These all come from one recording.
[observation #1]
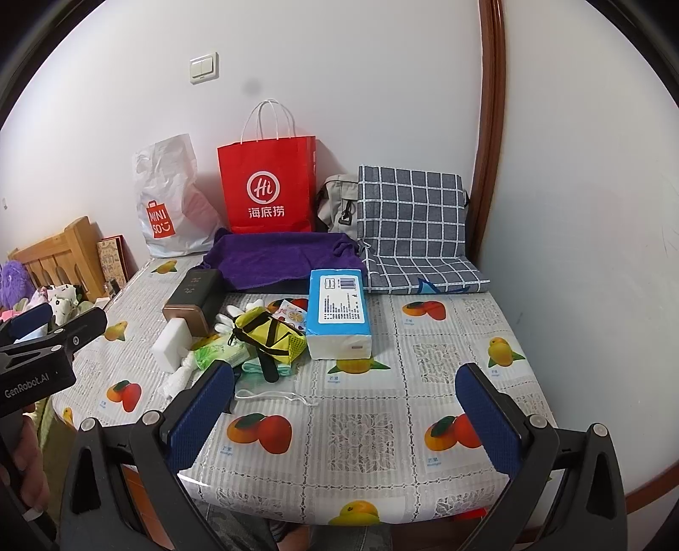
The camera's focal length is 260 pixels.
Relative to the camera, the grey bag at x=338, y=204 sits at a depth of 63.3 centimeters.
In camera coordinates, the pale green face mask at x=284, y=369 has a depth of 34.4 centimeters.
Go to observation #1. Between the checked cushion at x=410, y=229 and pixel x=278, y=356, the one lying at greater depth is the checked cushion at x=410, y=229.
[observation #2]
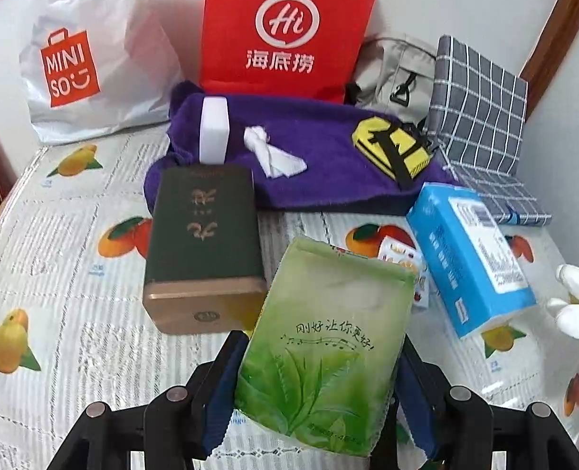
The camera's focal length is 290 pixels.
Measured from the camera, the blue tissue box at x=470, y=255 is 22.8 centimeters away.
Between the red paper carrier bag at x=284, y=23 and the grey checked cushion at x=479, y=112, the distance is 34.2 centimeters.
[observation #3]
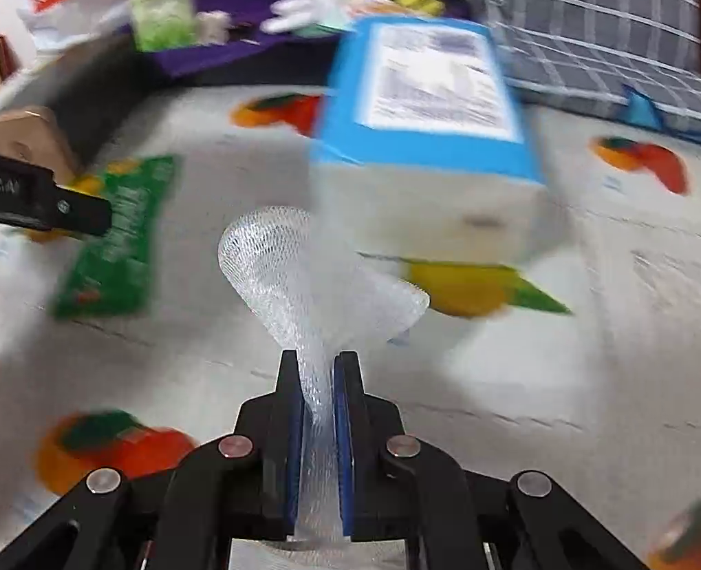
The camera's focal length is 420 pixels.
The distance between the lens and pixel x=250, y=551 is 12.2 centimeters.
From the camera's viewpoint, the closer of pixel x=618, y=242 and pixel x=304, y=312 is pixel x=304, y=312.
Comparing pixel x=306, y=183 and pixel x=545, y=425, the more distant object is pixel x=306, y=183.
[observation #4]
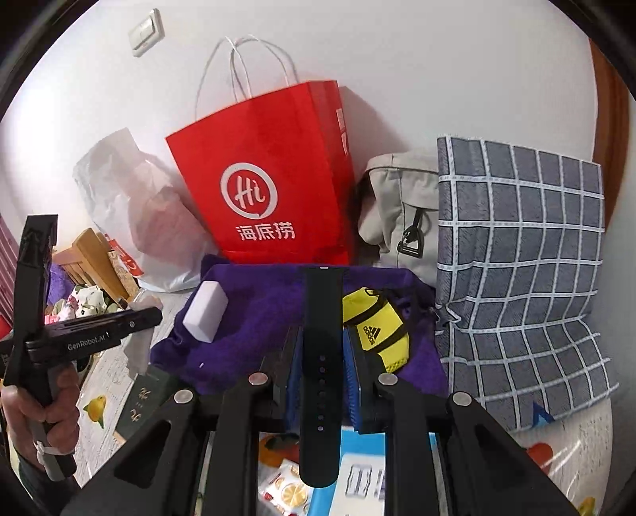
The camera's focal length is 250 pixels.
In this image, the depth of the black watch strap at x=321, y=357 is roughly 10.9 centimeters.
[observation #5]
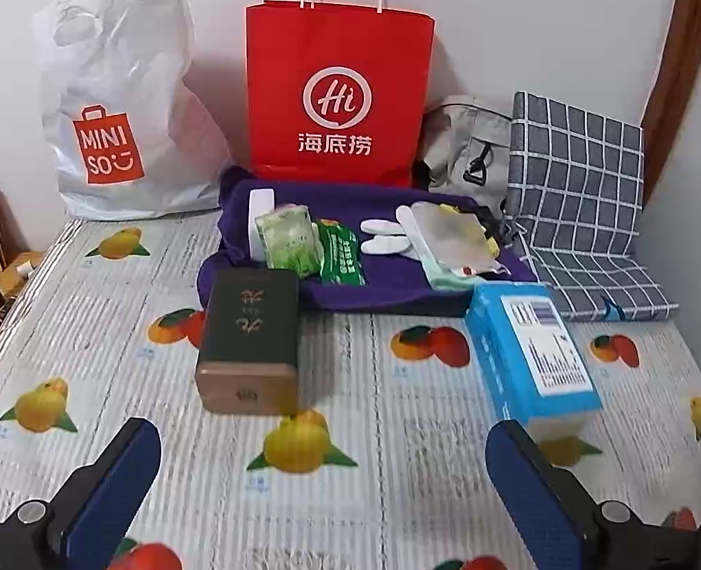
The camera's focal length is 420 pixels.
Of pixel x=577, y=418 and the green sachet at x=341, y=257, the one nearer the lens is pixel x=577, y=418.
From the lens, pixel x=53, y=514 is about 5.8 centimeters away.
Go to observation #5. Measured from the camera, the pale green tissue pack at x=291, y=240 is 43.8 centimeters away.
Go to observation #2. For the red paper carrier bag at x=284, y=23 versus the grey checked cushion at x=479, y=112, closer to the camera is the red paper carrier bag.
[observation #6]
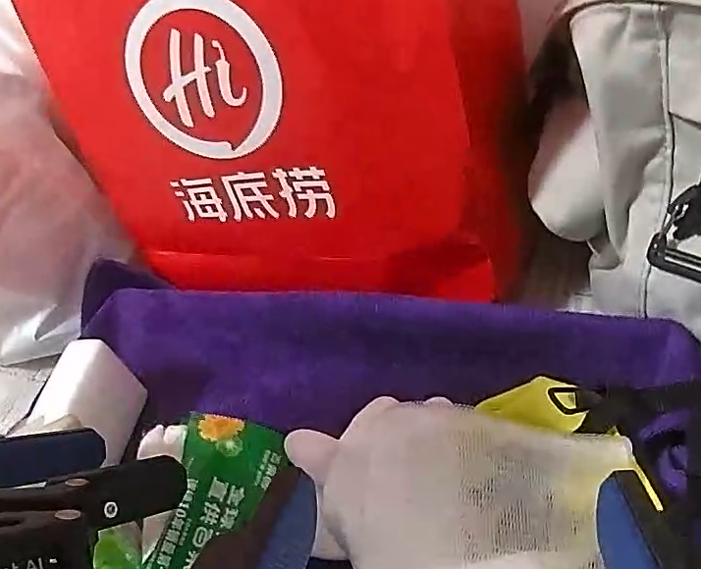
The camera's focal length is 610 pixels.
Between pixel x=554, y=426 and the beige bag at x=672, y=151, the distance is 11.8 centimeters.
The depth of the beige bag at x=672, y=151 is 21.0 centimeters.
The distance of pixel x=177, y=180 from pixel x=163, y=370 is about 10.9 centimeters.
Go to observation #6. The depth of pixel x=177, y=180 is 30.6 centimeters.
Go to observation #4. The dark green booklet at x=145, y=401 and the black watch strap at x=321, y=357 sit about 25.2 centimeters from each other.
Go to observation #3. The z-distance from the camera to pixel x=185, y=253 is 19.8 centimeters.
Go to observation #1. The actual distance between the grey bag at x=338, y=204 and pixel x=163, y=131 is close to 61.0 centimeters.
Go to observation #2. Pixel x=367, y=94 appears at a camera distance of 44.6 centimeters.
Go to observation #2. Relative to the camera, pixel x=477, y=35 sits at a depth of 42.0 centimeters.
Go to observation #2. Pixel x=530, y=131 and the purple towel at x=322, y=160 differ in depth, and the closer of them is the purple towel at x=322, y=160.
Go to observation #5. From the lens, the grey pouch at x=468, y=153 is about 57.1 centimeters away.
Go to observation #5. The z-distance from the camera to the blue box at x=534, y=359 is 34.6 centimeters.
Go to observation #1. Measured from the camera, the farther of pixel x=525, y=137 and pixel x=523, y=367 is pixel x=525, y=137.
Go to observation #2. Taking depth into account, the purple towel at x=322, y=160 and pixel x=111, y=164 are 26.8 centimeters apart.
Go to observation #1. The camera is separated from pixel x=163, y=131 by 54.9 centimeters.
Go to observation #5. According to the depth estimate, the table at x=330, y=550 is 26.4 centimeters from the camera.
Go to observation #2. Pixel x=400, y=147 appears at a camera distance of 37.5 centimeters.
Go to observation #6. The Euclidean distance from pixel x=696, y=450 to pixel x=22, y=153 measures 39.8 centimeters.
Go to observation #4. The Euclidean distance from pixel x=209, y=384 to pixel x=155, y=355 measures 10.0 centimeters.
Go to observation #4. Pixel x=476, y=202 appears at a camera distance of 19.0 centimeters.
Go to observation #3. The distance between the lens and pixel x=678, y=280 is 17.6 centimeters.
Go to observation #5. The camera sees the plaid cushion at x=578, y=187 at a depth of 52.8 centimeters.
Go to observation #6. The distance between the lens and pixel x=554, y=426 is 20.3 centimeters.
